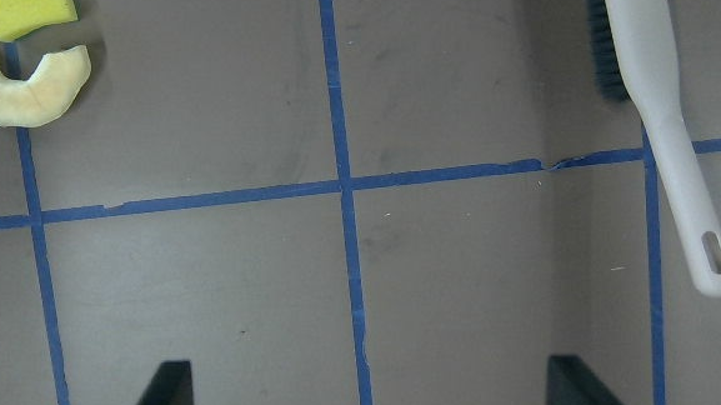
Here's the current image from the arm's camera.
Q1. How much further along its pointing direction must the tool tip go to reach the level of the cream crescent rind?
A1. 27.4 cm ahead.

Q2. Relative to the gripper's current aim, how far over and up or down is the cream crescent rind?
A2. You'd go 23.9 cm left and 8.9 cm up.

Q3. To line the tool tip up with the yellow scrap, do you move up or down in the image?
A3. It's up.

